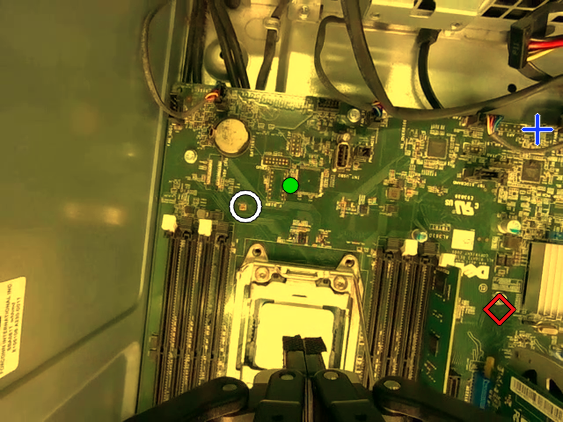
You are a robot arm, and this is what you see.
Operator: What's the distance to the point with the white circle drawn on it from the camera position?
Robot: 21.0 centimetres.
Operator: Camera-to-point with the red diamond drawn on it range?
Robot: 20.8 centimetres.
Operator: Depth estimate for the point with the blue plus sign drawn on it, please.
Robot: 20.6 centimetres.
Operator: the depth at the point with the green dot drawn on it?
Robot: 20.9 centimetres.
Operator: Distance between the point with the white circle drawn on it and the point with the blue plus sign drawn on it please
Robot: 18.1 centimetres.
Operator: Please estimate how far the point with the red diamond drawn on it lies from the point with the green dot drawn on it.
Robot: 14.7 centimetres.
